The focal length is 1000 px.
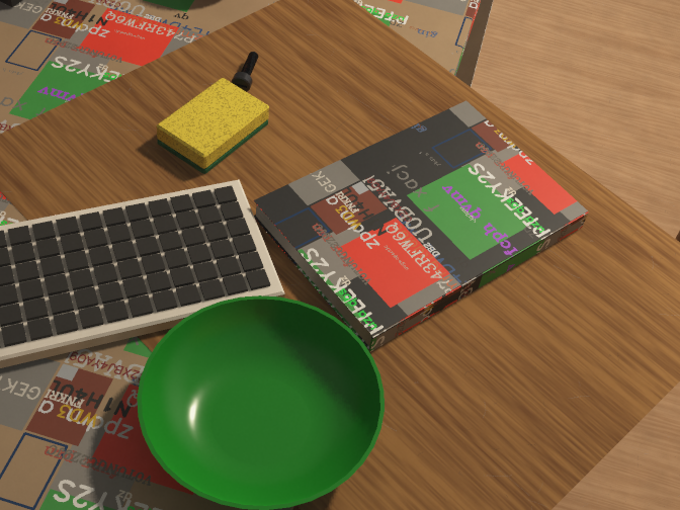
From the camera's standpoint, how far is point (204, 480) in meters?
0.69

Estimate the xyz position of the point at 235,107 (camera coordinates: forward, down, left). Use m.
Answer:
(0.918, -0.135, 0.096)

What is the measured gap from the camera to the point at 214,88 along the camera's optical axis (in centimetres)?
93.1

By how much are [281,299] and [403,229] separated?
140 millimetres

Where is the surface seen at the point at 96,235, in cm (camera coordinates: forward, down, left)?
(81.9, -1.6, 19.8)

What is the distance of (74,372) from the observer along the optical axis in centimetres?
75.7

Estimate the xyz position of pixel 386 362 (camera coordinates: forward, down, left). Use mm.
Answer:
(788, 85, -36)

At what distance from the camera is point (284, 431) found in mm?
737

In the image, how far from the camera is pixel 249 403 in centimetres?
74.9

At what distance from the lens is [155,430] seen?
700 millimetres

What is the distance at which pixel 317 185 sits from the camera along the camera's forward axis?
87.1cm

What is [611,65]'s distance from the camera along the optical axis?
2.32 meters

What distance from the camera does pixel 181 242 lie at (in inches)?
32.38

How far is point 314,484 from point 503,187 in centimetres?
33.7

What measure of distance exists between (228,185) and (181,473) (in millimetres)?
281

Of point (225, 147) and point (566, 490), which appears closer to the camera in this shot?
point (566, 490)

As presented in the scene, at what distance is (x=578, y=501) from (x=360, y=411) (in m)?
0.99

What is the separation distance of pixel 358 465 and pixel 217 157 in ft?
1.10

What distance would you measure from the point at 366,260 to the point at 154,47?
13.47 inches
